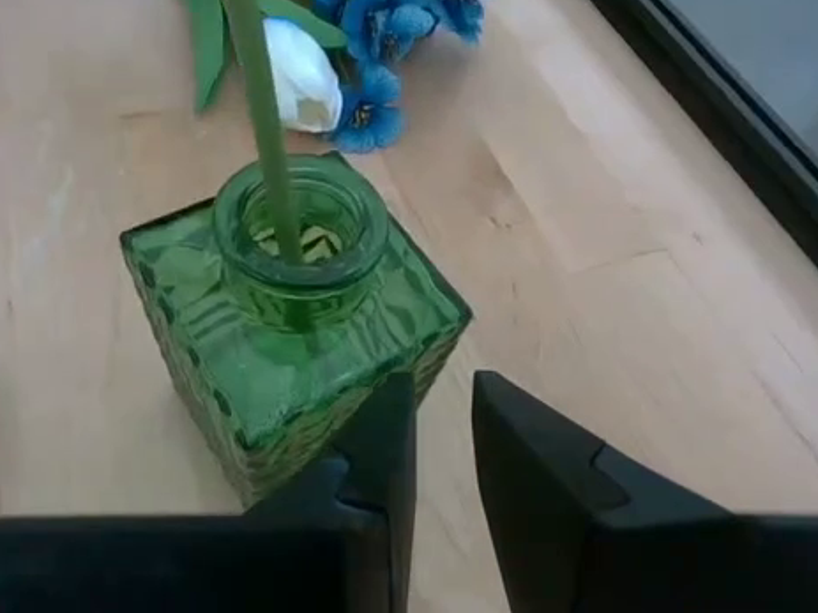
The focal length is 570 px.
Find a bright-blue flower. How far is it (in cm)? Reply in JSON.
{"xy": [370, 128], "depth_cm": 22.6}
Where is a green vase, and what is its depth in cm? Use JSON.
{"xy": [283, 336], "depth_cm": 10.4}
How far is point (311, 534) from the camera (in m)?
0.03
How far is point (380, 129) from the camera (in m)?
0.23
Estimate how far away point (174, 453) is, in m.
0.15
